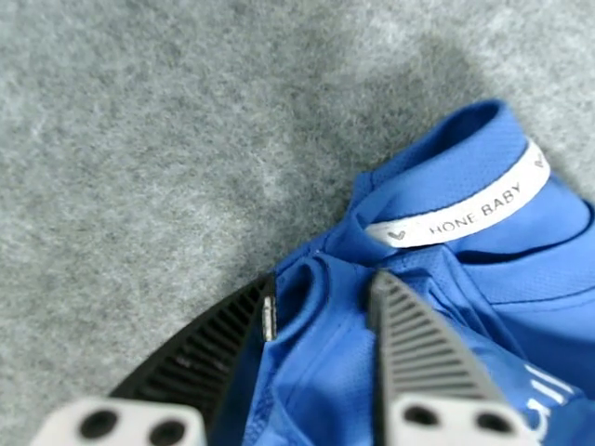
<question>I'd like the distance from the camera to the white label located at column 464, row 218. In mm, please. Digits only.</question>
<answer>114</answer>
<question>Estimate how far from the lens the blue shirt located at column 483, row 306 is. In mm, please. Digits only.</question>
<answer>131</answer>
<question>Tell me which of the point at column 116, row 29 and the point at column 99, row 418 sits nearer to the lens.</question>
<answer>point at column 99, row 418</answer>
